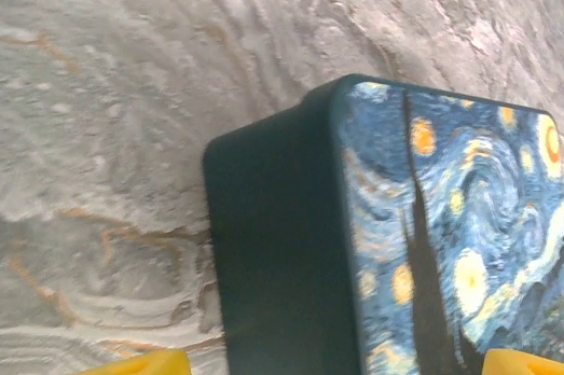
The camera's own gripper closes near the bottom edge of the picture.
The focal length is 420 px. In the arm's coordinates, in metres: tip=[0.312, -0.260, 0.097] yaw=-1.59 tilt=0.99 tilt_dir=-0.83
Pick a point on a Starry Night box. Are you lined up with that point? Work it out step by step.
Starry Night box: at (387, 216)
Spot straight below the gripper: (162, 336)
Error right in the image ≈ 0.023 m
Error up in the image ≈ 0.036 m
Image right, in the arm's axes = (cos(yaw), sin(yaw)) = (cos(-1.59), sin(-1.59)) = (-0.019, -1.000)
Image up, in the arm's axes = (-sin(yaw), cos(yaw)) = (1.000, -0.019)
Move = error right × image right + error up × image up = 0.023 × (-0.019, -1.000) + 0.036 × (1.000, -0.019) = (0.036, -0.024) m
Goal = tip + move = (0.312, -0.260) + (0.036, -0.024) = (0.348, -0.284) m
Length of the move = √(0.036² + (-0.024)²) = 0.043 m
Lined up (within 0.02 m)? 0.043 ≥ 0.02, so no
